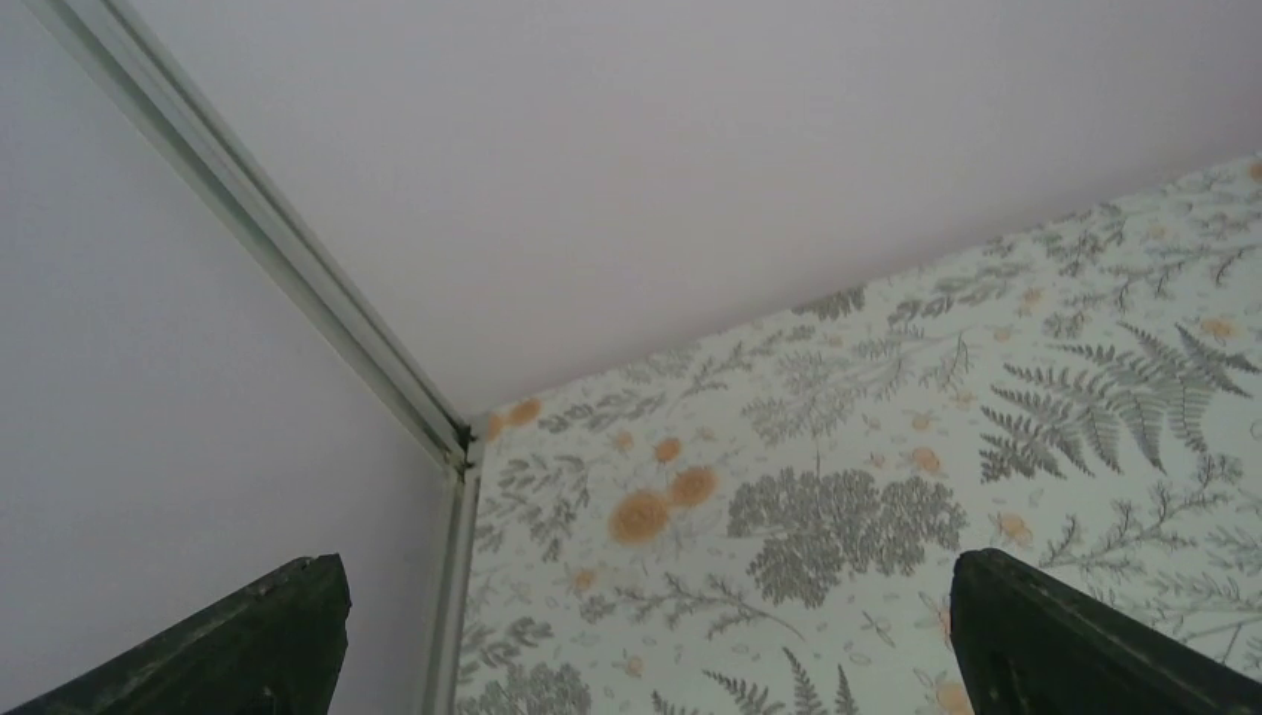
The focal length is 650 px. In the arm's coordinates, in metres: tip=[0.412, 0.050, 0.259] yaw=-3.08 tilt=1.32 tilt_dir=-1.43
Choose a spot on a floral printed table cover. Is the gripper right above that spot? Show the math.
Floral printed table cover: at (738, 498)
Going straight down, the gripper lands: below the picture
Error right in the picture ~ -0.024 m
Error up in the picture ~ 0.200 m
Picture right, in the arm's axes = (cos(yaw), sin(yaw)) = (cos(-3.08), sin(-3.08)) = (-0.998, -0.062)
Picture up, in the arm's axes = (-sin(yaw), cos(yaw)) = (0.062, -0.998)
Move = error right * picture right + error up * picture up = -0.024 * (-0.998, -0.062) + 0.200 * (0.062, -0.998) = (0.036, -0.198) m
Target = tip + move = (0.412, 0.050) + (0.036, -0.198) = (0.448, -0.148) m
Distance to move = sqrt(0.036**2 + (-0.198)**2) = 0.201 m
Lined up (within 0.02 m)? 0.201 >= 0.02, so no
